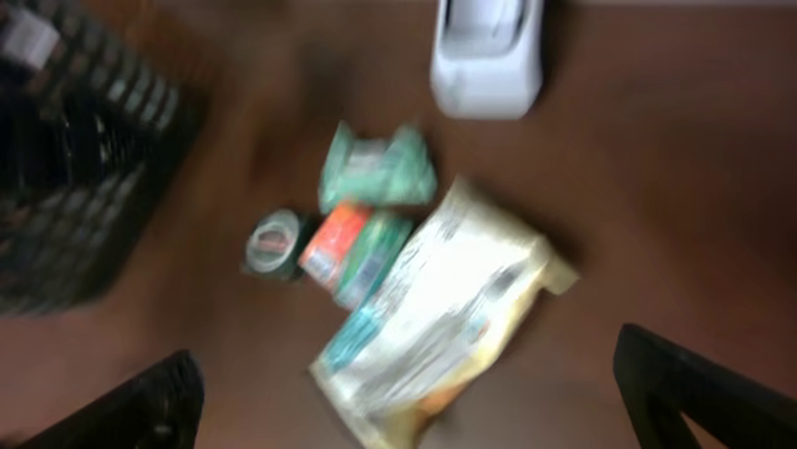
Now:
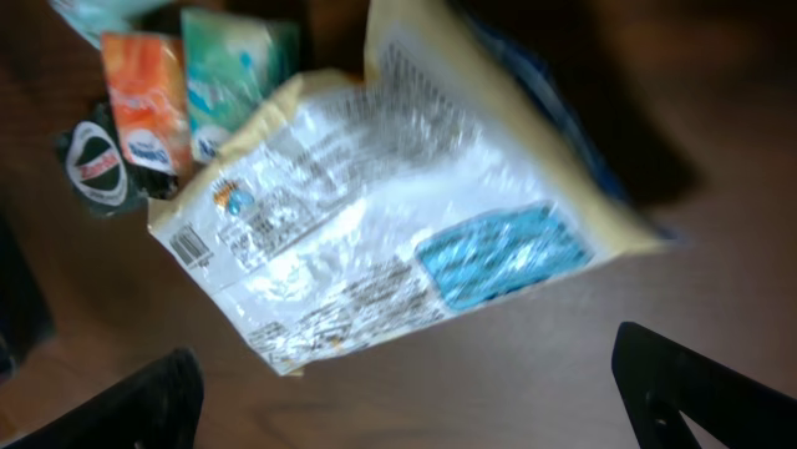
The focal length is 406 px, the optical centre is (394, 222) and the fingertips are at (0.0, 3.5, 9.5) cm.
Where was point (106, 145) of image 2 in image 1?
[284, 240]
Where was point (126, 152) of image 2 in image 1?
[303, 257]
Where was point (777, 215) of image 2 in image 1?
out of view
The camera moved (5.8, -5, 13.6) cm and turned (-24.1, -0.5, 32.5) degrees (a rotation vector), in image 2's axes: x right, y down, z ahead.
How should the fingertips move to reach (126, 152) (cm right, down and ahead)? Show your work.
In image 1: (303, 257)
Lens distortion: small
With the camera's turn undone = (303, 257) rotated by (24.1, 0.5, -32.5) degrees = (290, 136)
Disparity in x = 290 - 126 = 164 px
Pixels from centre = 290 - 394 = -104 px
Depth = (focal length × move right - pixels from centre × move ahead) / disparity = (406 × 5.8 - (-104) × 13.6) / 164 = (2354.8 - (-1414.4)) / 164 = 3769.2 / 164 = 23.0 cm
Right of the camera ≈ -15.4 cm
Down from the camera ≈ -4.0 cm
From the fingertips = (right, down, depth) - fingertips = (-15.4, -4.0, 23.0) - (0.0, 3.5, 9.5) = (-15.4, -7.5, 13.5) cm
Between the fingers? no
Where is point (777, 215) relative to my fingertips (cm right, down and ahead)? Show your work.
In image 1: out of view, so can't triangulate
Estimated depth ≈ 13.4 cm
Right of the camera ≈ 12.8 cm
Down from the camera ≈ -0.3 cm
From the fingertips = (right, down, depth) - fingertips = (12.8, -0.3, 13.4) - (0.0, 3.5, 9.5) = (12.8, -3.8, 3.9) cm
Between the fingers? no
